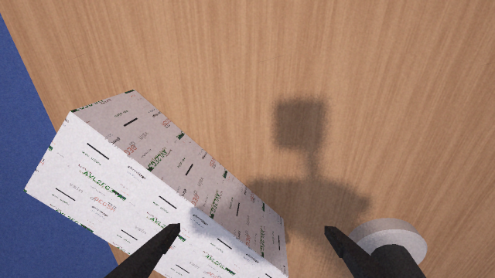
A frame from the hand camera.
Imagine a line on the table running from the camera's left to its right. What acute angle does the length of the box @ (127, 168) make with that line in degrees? 46°.
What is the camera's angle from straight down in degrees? 27°.
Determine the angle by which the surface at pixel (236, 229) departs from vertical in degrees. 0°.
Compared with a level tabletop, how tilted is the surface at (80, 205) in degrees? 0°.
